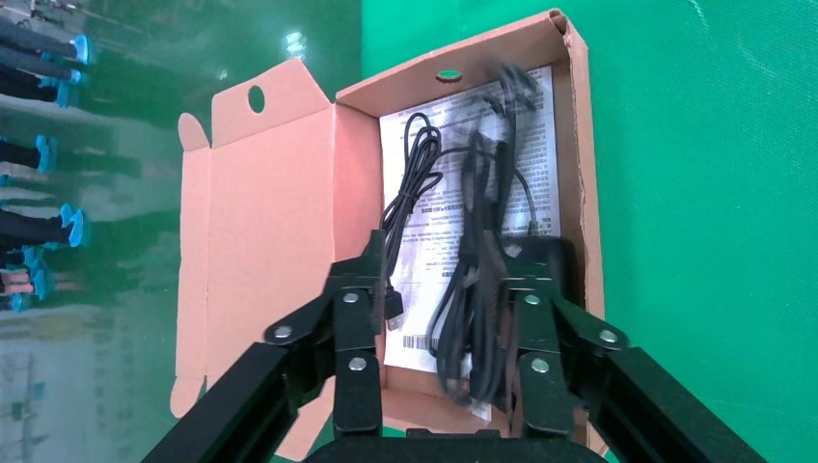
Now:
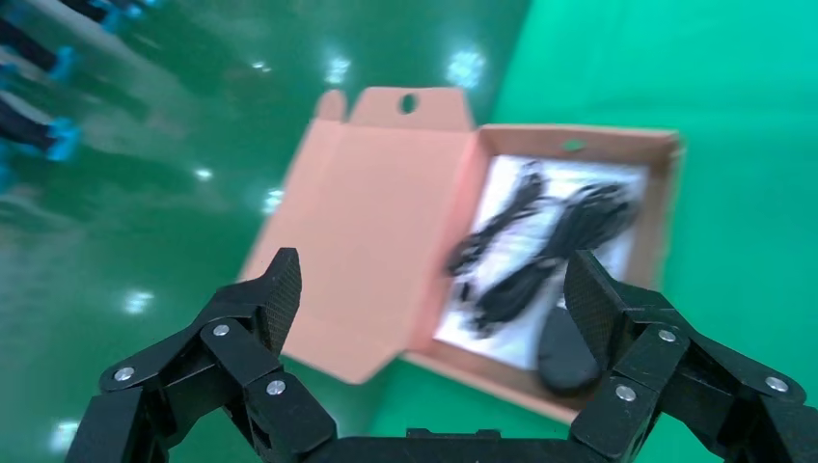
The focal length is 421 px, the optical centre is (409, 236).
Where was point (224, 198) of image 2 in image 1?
[157, 263]
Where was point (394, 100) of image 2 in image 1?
[243, 101]
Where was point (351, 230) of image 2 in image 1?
[255, 271]
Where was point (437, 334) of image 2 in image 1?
[385, 360]
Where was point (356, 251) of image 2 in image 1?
[267, 295]
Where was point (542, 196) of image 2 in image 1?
[444, 150]
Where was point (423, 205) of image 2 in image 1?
[310, 219]
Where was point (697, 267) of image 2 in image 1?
[656, 183]
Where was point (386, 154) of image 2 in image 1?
[258, 169]
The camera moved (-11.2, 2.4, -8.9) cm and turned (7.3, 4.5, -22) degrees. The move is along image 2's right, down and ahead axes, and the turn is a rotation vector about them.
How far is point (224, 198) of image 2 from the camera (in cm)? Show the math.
Same point in image 1: (157, 263)
Lens distortion: small
Without the rotation = (157, 263) rotated by (-7.3, -4.5, 22) degrees = (108, 210)
Parallax in x = 108 - 224 = -116 px
Pixels from centre = 108 - 409 = -301 px
Depth = (focal length * move right - pixels from centre * move ahead) / parallax = (421 * (-11.2) - (-301) * (-8.9)) / (-116) = (-4715.2 - 2678.9) / (-116) = -7394.1 / (-116) = 63.7 cm
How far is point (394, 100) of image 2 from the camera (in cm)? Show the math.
Same point in image 1: (243, 101)
Lens distortion: small
Without the rotation = (243, 101) rotated by (-7.3, -4.5, 22) degrees = (265, 97)
Parallax in x = 265 - 394 = -129 px
Pixels from centre = 265 - 409 = -144 px
Depth = (focal length * move right - pixels from centre * move ahead) / parallax = (421 * (-11.2) - (-144) * (-8.9)) / (-129) = (-4715.2 - 1281.6) / (-129) = -5996.8 / (-129) = 46.5 cm
